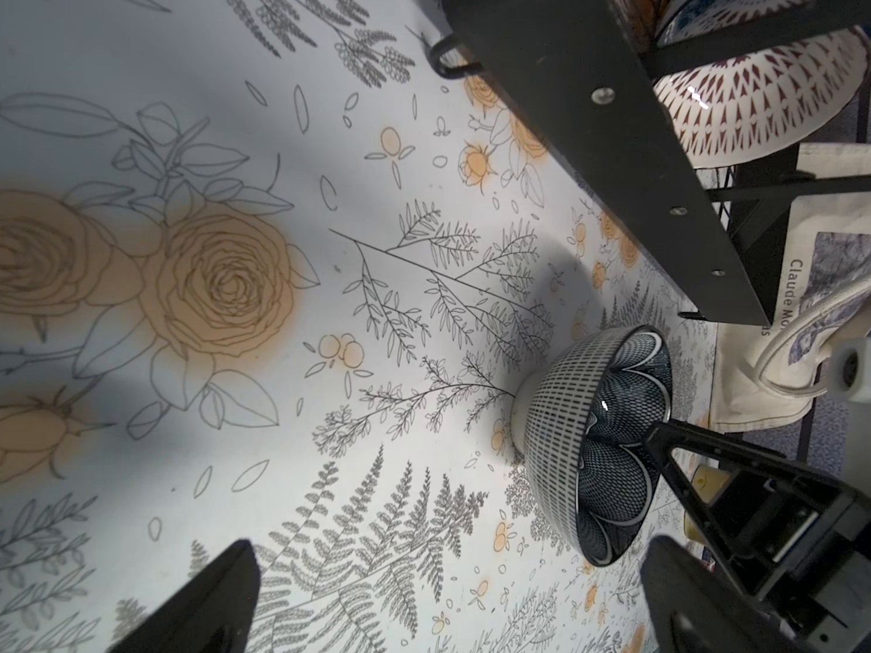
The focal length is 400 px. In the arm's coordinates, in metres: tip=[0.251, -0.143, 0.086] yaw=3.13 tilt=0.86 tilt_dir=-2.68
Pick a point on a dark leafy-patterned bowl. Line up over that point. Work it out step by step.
Dark leafy-patterned bowl: pixel (597, 445)
Where the gripper would land: (311, 465)
Gap right in the image ≈ 0.170 m
Gap up in the image ≈ -0.034 m, ignoring height (the point only appears above the landing spot because of the viewpoint)
Image right, in the arm's axes = (cos(yaw), sin(yaw)) = (cos(3.13), sin(3.13)) = (-1.000, 0.012)
Image up, in the arm's axes = (-sin(yaw), cos(yaw)) = (-0.012, -1.000)
Move = gap right × image right + gap up × image up = 0.170 × (-1.000, 0.012) + (-0.034) × (-0.012, -1.000) = (-0.170, 0.036) m
New position = tip + move = (0.251, -0.143) + (-0.170, 0.036) = (0.081, -0.107) m
Length of the move = √((-0.170)² + 0.036²) = 0.174 m
Lined up before moving (within 0.02 m)? 0.174 ≥ 0.02, so no
